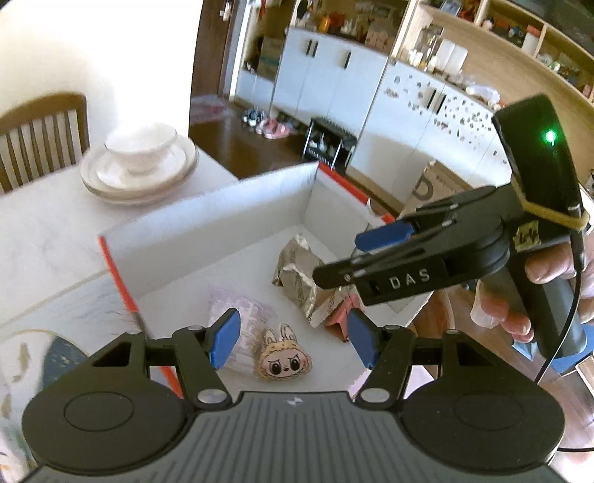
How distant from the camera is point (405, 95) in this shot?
1.500 meters

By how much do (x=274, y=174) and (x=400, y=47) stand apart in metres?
1.807

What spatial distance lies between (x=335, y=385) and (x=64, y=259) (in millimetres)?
375

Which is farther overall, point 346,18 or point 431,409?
point 346,18

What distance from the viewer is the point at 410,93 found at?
1.468m

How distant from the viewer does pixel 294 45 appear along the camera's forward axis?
189.8cm

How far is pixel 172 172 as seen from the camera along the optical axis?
15.29 inches

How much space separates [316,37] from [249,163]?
1172 millimetres

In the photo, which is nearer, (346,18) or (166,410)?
(166,410)

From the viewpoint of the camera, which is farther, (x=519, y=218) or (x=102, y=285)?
(x=102, y=285)

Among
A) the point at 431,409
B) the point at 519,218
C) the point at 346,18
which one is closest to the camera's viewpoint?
the point at 431,409

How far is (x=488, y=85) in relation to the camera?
124.9 cm

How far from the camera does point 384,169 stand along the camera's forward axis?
1.848 meters

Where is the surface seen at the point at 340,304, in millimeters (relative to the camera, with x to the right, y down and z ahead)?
(52, 63, 314)

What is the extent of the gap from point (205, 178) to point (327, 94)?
6.090 feet

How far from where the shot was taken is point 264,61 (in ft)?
7.204

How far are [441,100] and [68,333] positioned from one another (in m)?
1.889

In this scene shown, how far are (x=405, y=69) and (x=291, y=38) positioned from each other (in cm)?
108.1

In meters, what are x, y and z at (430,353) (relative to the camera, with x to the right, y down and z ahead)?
(0.047, 0.036, 0.084)

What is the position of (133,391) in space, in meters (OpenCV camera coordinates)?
(-0.041, 0.036, 0.055)

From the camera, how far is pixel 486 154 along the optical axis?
1.286 meters

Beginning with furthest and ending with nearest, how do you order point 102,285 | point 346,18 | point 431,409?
1. point 346,18
2. point 102,285
3. point 431,409

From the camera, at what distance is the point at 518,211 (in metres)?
0.108
